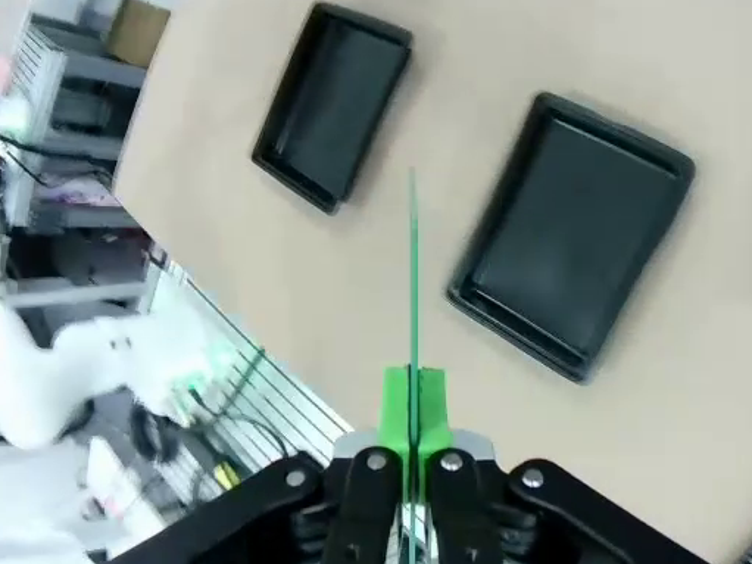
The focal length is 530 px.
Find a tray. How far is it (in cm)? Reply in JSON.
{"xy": [590, 192], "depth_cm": 40.5}
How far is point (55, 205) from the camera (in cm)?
159.3
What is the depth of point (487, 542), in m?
0.08
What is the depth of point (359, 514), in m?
0.09
